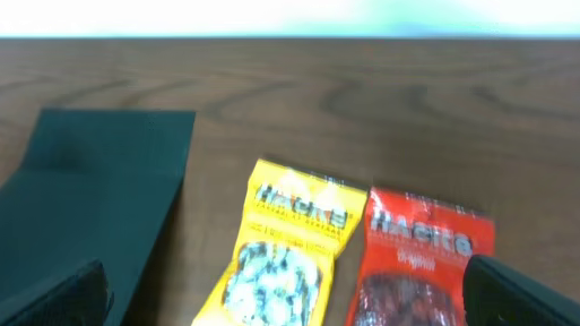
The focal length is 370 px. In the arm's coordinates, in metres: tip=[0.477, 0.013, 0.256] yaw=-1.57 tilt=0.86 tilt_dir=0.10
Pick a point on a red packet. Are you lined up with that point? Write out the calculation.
Red packet: pixel (424, 233)
Going straight down, the gripper lands at: (311, 308)
Error right in the picture ~ 0.103 m
Error up in the picture ~ 0.062 m
Picture right, in the arm's axes = (cos(yaw), sin(yaw)) = (cos(-1.57), sin(-1.57)) = (0.001, -1.000)
Picture up, in the arm's axes = (-sin(yaw), cos(yaw)) = (1.000, 0.001)
Move = error right * picture right + error up * picture up = 0.103 * (0.001, -1.000) + 0.062 * (1.000, 0.001) = (0.062, -0.103) m
Target = tip + move = (0.477, 0.013) + (0.062, -0.103) = (0.539, -0.090) m
Distance to move = sqrt(0.062**2 + (-0.103)**2) = 0.120 m
Lined up (within 0.02 m)? 0.120 >= 0.02, so no
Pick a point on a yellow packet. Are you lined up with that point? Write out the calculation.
Yellow packet: pixel (261, 315)
Going straight down, the gripper lands at: (311, 308)
Error right in the picture ~ -0.043 m
Error up in the picture ~ -0.006 m
Picture right, in the arm's axes = (cos(yaw), sin(yaw)) = (cos(-1.57), sin(-1.57)) = (0.001, -1.000)
Picture up, in the arm's axes = (-sin(yaw), cos(yaw)) = (1.000, 0.001)
Move = error right * picture right + error up * picture up = -0.043 * (0.001, -1.000) + (-0.006) * (1.000, 0.001) = (-0.006, 0.043) m
Target = tip + move = (0.477, 0.013) + (-0.006, 0.043) = (0.471, 0.056) m
Distance to move = sqrt((-0.006)**2 + 0.043**2) = 0.043 m
Lined up (within 0.02 m)? 0.043 >= 0.02, so no
